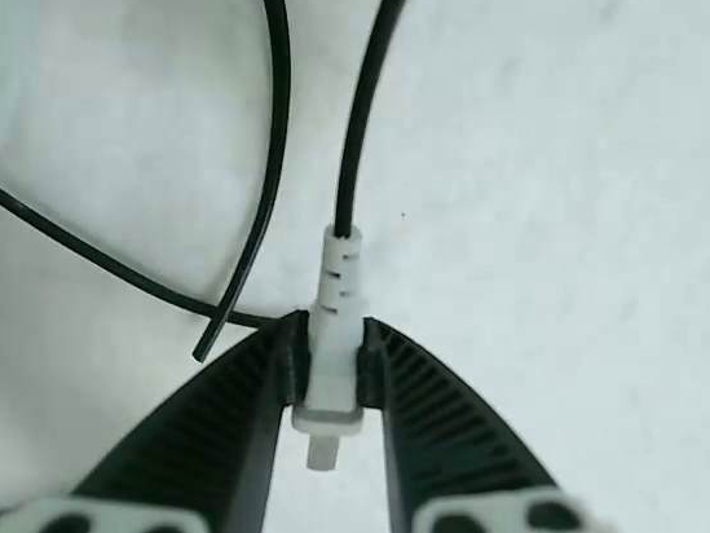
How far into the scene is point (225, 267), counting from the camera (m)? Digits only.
0.189
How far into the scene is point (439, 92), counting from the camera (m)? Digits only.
0.158
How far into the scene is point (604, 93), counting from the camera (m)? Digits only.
0.156
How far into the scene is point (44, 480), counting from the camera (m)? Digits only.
0.238
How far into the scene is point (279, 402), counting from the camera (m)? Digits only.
0.121
